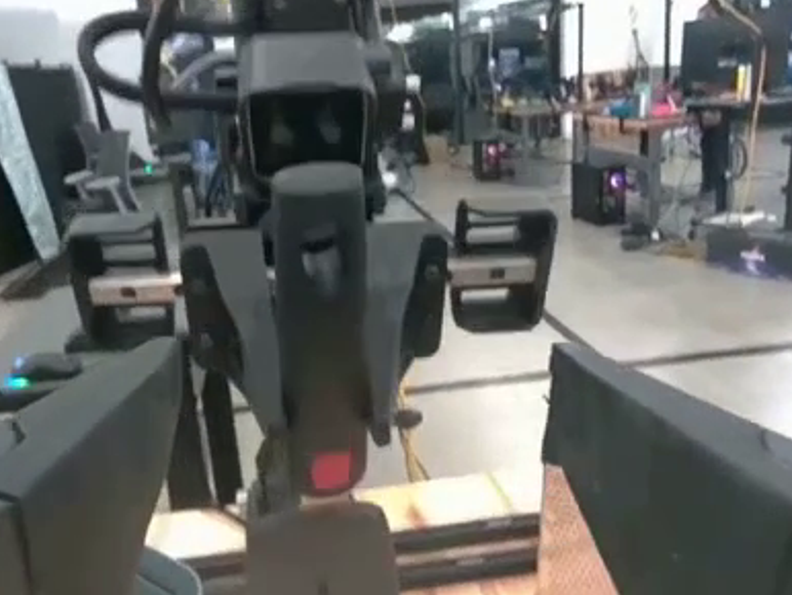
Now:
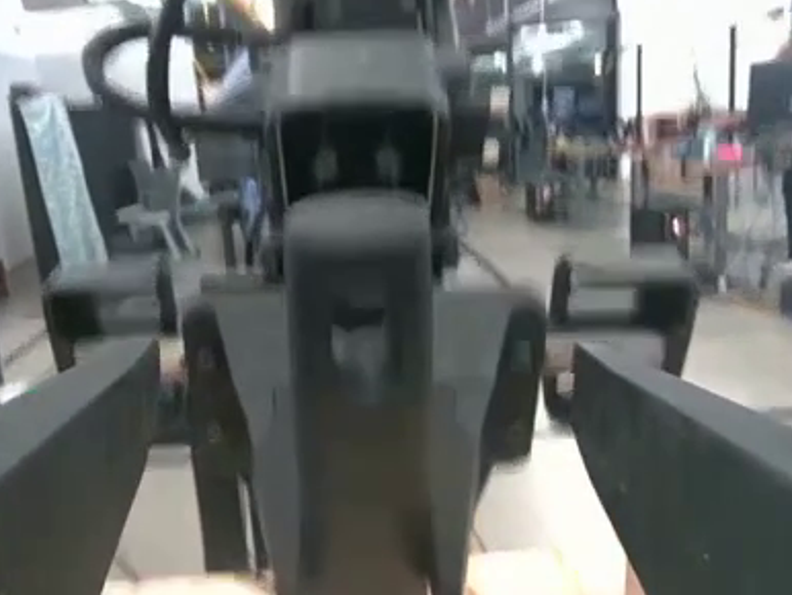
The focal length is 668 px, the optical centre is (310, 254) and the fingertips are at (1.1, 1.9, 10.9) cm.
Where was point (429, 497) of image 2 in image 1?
[367, 365]
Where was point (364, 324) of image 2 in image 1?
[322, 248]
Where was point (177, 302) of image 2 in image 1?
[168, 243]
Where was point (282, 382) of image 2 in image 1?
[264, 294]
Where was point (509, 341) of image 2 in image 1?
[422, 259]
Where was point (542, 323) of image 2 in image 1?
[445, 245]
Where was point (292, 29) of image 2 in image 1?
[250, 27]
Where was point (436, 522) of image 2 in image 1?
[372, 382]
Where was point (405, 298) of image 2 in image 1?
[348, 229]
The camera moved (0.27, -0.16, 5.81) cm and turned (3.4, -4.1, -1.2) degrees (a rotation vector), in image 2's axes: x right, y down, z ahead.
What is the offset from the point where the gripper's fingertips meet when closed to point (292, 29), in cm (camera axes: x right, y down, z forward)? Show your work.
In image 1: (250, 27)
Lens distortion: small
Without the rotation = (250, 27) rotated by (-3.4, 4.1, 1.2) degrees = (303, 70)
Shift in y = 70 - 29 = 41 px
Pixels from centre = 70 - 254 = -184 px
Depth = (focal length * move down - pixels from centre * move ahead) / shift = (668 * (-0.16) - (-184) * 5.81) / 41 = (-106.88 - (-1069.04)) / 41 = 962.16 / 41 = 23.5 cm
Right of the camera = (x - centre x) * depth / focal length = (292 - 310) * 23.5 / 668 = -0.6 cm
Down from the camera = (y - centre y) * depth / focal length = (29 - 254) * 23.5 / 668 = -7.9 cm
From the fingertips = (right, down, depth) - fingertips = (-0.6, -7.9, 23.5) - (1.1, 1.9, 10.9) = (-1.7, -9.8, 12.6) cm
Would closing now pinch that exact spot? no
